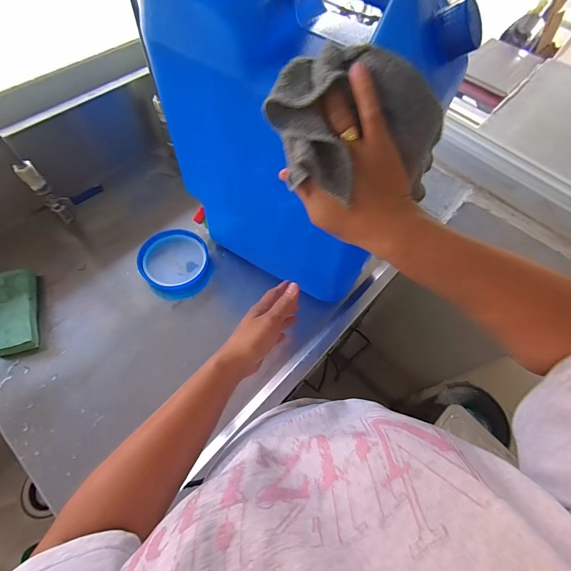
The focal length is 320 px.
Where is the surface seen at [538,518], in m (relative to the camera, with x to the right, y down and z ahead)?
(0.140, 0.129, 0.178)

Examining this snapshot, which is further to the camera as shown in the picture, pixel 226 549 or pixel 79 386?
pixel 79 386

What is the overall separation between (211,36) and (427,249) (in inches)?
10.88

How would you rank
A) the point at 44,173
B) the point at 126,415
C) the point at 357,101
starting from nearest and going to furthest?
1. the point at 357,101
2. the point at 126,415
3. the point at 44,173

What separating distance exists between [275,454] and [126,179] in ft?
2.089

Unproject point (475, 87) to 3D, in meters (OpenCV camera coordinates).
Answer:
(0.732, -0.763, 1.237)

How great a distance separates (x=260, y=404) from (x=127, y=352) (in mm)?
238

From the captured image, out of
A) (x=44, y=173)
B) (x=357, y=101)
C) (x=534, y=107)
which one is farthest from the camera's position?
(x=534, y=107)

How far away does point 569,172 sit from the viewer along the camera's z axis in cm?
80.4

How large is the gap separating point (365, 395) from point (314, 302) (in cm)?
91.9

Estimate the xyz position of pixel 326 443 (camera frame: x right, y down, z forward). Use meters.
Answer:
(0.032, 0.124, 0.252)

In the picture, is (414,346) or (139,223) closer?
(139,223)

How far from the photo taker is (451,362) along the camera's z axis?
93.1cm

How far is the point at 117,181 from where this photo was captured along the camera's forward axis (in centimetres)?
66.0

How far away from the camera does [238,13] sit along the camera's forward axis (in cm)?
28.0

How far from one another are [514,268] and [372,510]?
218 millimetres

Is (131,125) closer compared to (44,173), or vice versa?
(44,173)

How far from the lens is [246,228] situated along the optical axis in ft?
1.765

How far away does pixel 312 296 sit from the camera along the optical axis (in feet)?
1.876

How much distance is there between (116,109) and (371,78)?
22.83 inches

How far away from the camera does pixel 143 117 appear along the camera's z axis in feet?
2.198

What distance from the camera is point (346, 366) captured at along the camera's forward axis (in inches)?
53.39

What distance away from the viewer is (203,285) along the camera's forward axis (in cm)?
59.5
